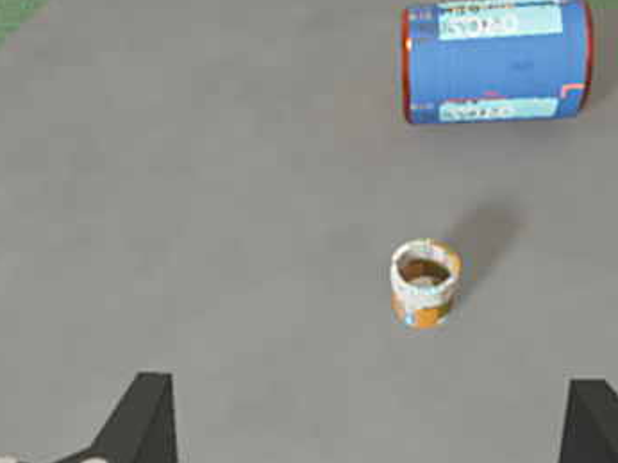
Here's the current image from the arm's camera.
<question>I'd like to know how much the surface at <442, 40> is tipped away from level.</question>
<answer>30°.</answer>
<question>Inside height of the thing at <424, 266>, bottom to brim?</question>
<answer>2.9 centimeters.</answer>
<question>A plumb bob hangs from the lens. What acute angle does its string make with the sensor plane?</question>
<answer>50°.</answer>
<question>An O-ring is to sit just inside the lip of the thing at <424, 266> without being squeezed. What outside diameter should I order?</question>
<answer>2.9 centimeters.</answer>
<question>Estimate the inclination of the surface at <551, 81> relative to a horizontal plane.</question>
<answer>73°.</answer>
